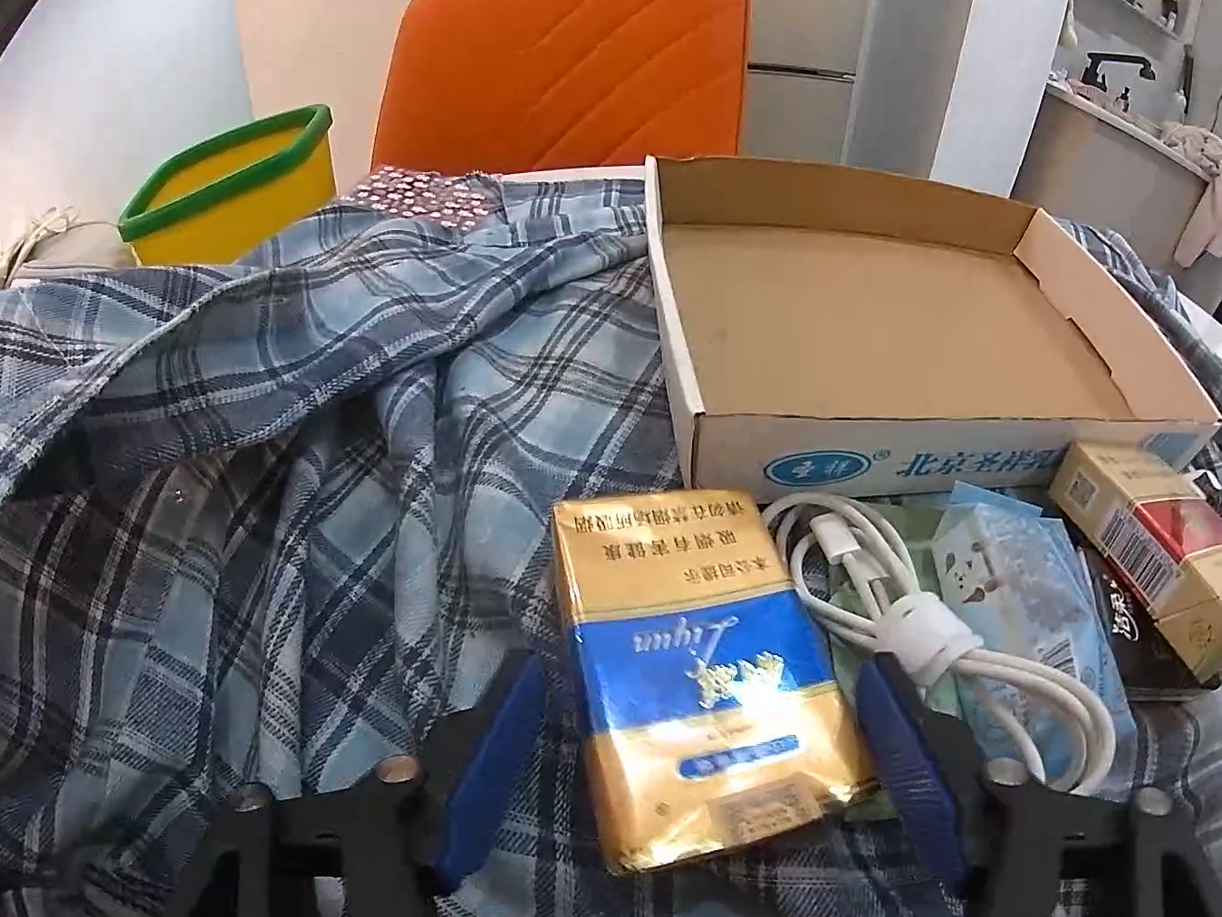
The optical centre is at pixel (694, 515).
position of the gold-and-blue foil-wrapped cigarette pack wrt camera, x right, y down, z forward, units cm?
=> (0.5, 4.1, 10.2)
